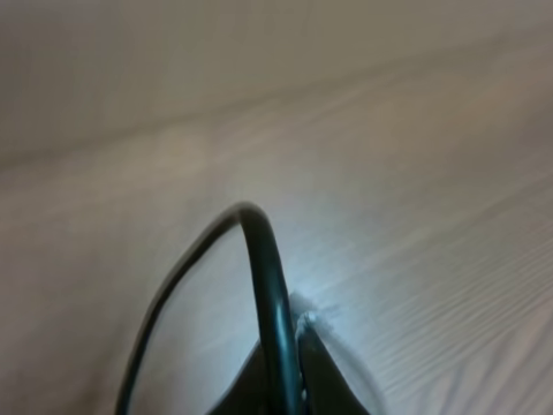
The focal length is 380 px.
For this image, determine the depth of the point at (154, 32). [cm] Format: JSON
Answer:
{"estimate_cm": 35.2}
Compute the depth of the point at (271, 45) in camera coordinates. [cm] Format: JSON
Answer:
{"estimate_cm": 37.9}
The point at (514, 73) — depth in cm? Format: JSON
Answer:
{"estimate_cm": 45.6}
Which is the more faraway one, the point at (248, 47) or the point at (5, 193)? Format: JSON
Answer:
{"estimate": "point at (248, 47)"}
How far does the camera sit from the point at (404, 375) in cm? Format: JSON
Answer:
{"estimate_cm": 26.4}
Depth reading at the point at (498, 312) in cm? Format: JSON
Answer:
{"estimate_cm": 30.2}
